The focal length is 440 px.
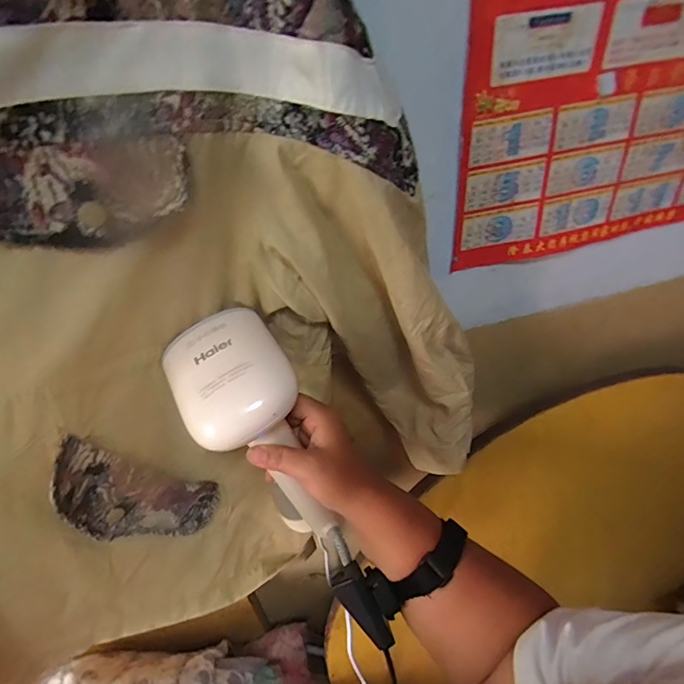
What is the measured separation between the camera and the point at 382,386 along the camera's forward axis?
0.540m

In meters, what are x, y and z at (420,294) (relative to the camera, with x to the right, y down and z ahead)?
(0.071, -0.043, 0.396)

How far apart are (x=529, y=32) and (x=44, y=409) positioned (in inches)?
20.17

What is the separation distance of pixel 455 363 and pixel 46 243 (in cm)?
38.3

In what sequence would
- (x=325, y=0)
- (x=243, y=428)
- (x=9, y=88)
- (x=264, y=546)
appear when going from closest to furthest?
1. (x=9, y=88)
2. (x=325, y=0)
3. (x=243, y=428)
4. (x=264, y=546)

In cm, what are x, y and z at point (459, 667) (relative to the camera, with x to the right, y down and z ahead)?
(9.6, 26.6, 35.8)

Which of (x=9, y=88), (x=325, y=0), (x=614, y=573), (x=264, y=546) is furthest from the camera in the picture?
(x=614, y=573)

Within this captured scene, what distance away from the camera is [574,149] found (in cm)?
48.4

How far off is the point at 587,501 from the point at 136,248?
2.621ft

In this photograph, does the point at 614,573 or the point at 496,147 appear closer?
the point at 496,147

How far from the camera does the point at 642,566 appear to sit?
841 millimetres

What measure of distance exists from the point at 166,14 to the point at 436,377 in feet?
1.242

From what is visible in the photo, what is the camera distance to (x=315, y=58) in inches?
11.38

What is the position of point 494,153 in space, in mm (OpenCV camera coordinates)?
(158, -195, 454)

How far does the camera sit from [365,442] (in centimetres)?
69.2

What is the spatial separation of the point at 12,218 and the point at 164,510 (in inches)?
12.52

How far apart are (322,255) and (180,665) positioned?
69.4 cm

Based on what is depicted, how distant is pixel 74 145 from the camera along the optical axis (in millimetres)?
280

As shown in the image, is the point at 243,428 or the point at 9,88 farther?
the point at 243,428

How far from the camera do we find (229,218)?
356mm

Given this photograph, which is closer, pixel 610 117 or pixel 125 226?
pixel 125 226

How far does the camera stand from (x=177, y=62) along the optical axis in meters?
0.286

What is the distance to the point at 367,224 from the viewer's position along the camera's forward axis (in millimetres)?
361
